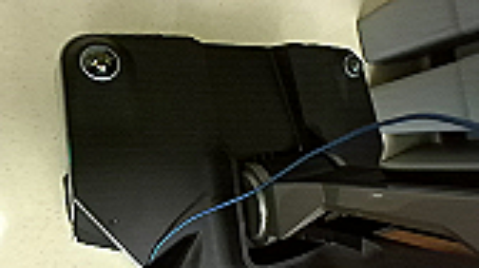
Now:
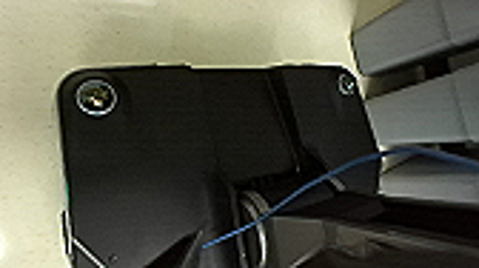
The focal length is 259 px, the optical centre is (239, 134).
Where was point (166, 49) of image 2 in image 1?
[171, 25]
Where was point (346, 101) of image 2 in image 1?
[351, 83]
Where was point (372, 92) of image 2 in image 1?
[375, 81]
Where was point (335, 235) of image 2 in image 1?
[334, 197]
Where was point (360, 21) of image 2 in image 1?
[369, 6]
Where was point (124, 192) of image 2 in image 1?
[126, 158]
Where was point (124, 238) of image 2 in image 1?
[125, 203]
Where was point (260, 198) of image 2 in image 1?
[261, 168]
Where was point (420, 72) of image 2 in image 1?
[424, 63]
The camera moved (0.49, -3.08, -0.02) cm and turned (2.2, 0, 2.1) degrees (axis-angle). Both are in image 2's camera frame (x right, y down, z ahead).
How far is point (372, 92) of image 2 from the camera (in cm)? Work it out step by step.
Match in image 1: (375, 81)
Lens distortion: small
Corrected for the turn = (375, 81) rotated by (-2.2, 0, -2.1) degrees = (372, 86)
Parallax in y = 86 − 92 = -6 px, too small to triangulate
Depth ≈ 114.4 cm
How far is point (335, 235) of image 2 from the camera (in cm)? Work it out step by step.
Match in image 1: (334, 197)
Lens distortion: small
Corrected for the turn = (334, 197) rotated by (-2.2, 0, -2.1) degrees = (337, 204)
Parallax in y = 204 − 235 = -31 px
Pixels from centre = 204 − 134 = 70 px
Depth = (focal length × move down − pixels from centre × move ahead) ÷ parallax = (259 × (-3.08) − 70 × (-0.02)) ÷ (-31) = (-797.72 − (-1.4)) ÷ (-31) = -796.32 ÷ (-31) = 25.7 cm
